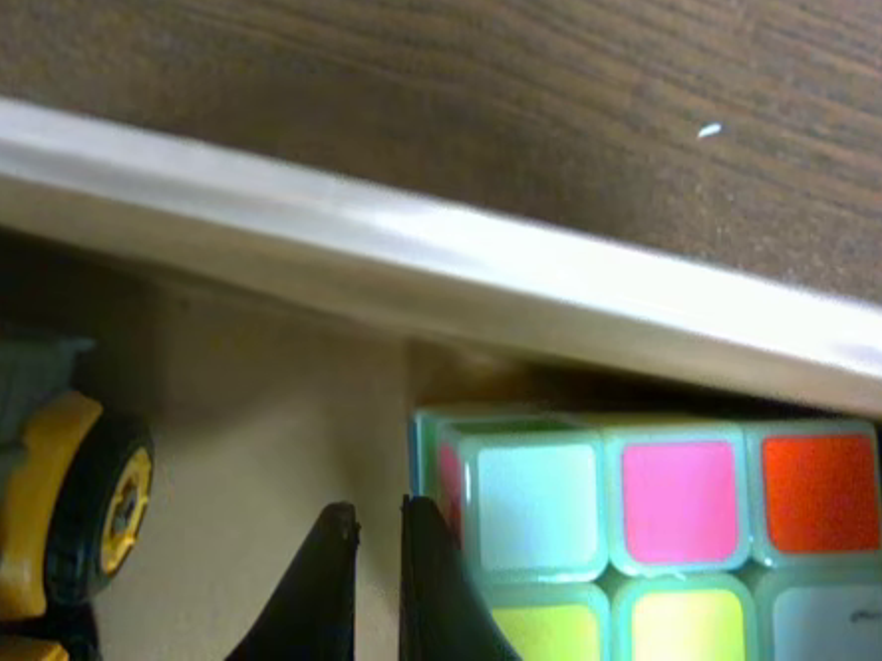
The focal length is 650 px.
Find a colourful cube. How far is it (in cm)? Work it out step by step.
Pixel: (813, 455)
Edge pixels: (812, 421), (820, 563)
Span in pixels = sqrt((820 - 812)^2 + (563 - 421)^2) = 142 px
Actual span: about 2.3 cm
Distance = focal length * actual span / span in pixels = 650 * 2.3 / 142 = 10.5 cm
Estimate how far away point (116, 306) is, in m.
0.139
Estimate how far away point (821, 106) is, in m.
0.150
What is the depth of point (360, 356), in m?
0.139
